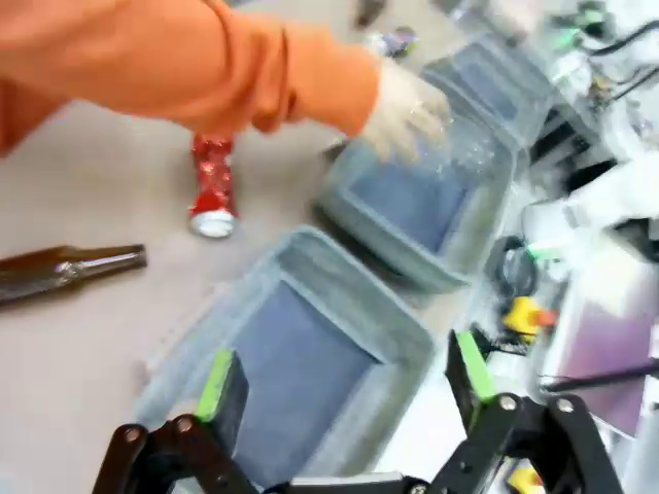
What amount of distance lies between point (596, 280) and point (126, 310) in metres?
1.105

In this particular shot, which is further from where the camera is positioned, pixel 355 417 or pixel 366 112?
pixel 355 417

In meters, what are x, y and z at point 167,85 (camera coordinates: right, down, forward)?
(-0.113, -0.116, 0.224)

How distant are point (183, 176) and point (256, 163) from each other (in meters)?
0.099

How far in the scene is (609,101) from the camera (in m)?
1.631

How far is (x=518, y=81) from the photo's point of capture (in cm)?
74.4

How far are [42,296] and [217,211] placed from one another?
0.222 metres

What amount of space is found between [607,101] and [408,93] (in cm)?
216.5

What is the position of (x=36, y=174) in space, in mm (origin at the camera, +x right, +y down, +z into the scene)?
(-356, -95, 347)

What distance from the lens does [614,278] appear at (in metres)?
0.882

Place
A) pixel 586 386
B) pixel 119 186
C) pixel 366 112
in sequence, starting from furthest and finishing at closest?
1. pixel 586 386
2. pixel 119 186
3. pixel 366 112

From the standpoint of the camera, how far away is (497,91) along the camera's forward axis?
779 millimetres

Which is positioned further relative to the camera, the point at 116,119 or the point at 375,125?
the point at 116,119

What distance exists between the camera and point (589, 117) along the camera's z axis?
1.484 m

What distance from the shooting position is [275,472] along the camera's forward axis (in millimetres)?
359

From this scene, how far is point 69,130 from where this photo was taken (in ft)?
1.241

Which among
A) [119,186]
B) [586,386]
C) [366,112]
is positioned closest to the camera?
[366,112]

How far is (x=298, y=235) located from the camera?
0.387 meters

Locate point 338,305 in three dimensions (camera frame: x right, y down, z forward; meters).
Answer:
(0.010, 0.063, 0.446)

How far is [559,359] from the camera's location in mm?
731

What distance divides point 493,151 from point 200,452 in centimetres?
61.1

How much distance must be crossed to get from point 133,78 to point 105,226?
22.2 centimetres

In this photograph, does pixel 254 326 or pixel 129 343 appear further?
pixel 254 326
